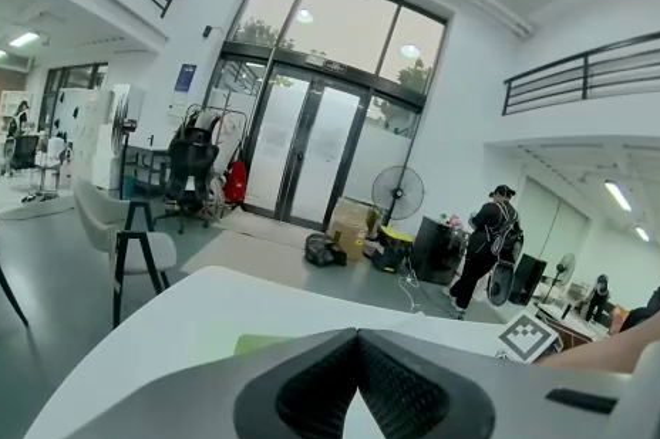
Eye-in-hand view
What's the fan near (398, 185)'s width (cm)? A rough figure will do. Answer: 76 cm
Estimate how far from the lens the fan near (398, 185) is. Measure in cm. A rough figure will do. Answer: 304 cm
